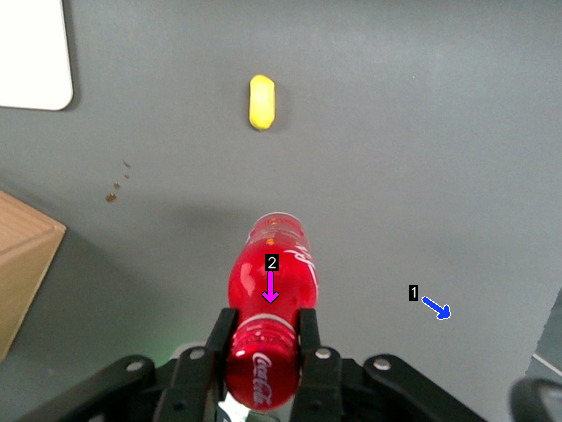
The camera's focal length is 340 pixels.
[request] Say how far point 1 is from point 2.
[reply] approx. 667 mm
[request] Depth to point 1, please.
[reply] approx. 692 mm
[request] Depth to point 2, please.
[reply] approx. 147 mm
